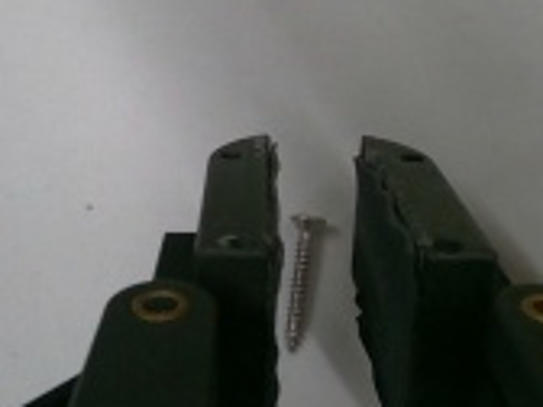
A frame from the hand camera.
What is the true 3D distance from the point at (140, 198) to the point at (311, 237) (cm)?
Answer:
3.5 cm
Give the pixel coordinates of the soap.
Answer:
can't see any soap
What's the distance from my viewpoint to the small silver metal screw (cm)?
Answer:
13.3 cm
